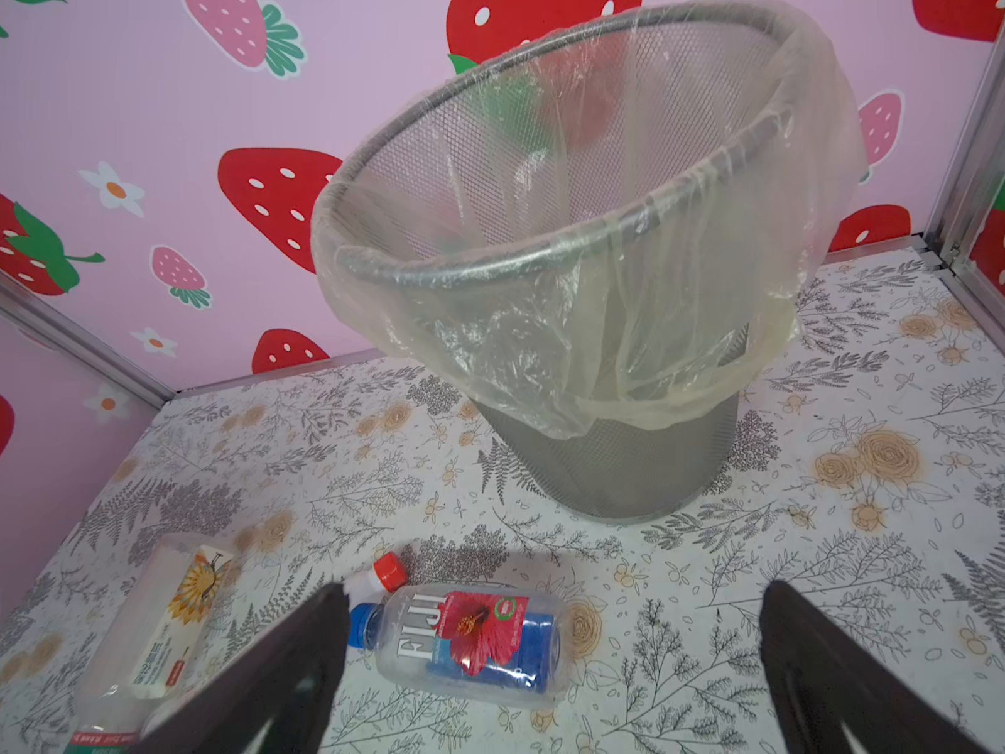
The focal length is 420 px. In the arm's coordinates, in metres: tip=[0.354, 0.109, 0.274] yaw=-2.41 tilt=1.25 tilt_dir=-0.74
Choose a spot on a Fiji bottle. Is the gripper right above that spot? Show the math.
Fiji bottle: at (472, 642)
Where the gripper would land: (670, 746)
Error right in the picture ~ -0.117 m
Error up in the picture ~ 0.046 m
Picture right, in the arm's axes = (cos(yaw), sin(yaw)) = (cos(-2.41), sin(-2.41)) = (-0.744, -0.668)
Picture up, in the arm's axes = (-sin(yaw), cos(yaw)) = (0.668, -0.744)
Move = error right * picture right + error up * picture up = -0.117 * (-0.744, -0.668) + 0.046 * (0.668, -0.744) = (0.118, 0.044) m
Goal = tip + move = (0.354, 0.109) + (0.118, 0.044) = (0.472, 0.153) m
Length of the move = sqrt(0.118**2 + 0.044**2) = 0.126 m
Lined up (within 0.02 m)? 0.126 >= 0.02, so no
